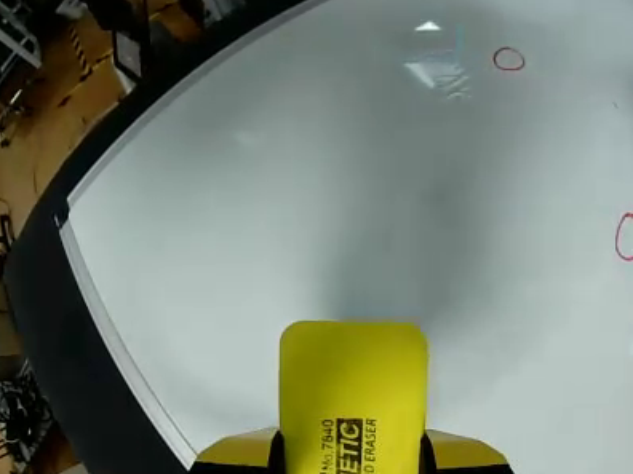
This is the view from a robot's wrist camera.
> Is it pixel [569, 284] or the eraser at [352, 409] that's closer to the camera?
eraser at [352, 409]
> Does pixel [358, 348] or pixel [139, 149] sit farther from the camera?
pixel [139, 149]
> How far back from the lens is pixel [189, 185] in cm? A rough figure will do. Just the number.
23
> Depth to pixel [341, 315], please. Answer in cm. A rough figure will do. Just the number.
19
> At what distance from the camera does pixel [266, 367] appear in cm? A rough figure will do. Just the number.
19
